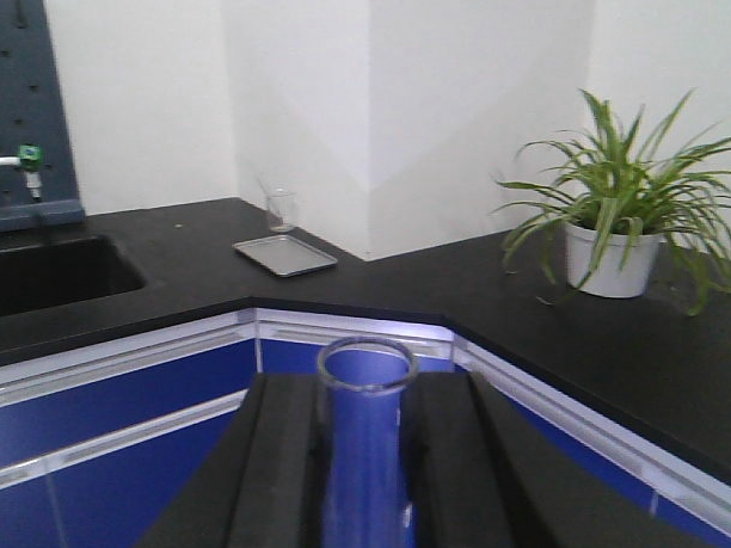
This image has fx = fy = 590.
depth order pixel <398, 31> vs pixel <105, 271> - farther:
pixel <105, 271>
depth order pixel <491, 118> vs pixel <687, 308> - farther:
pixel <491, 118>
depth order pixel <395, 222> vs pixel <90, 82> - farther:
pixel <90, 82>
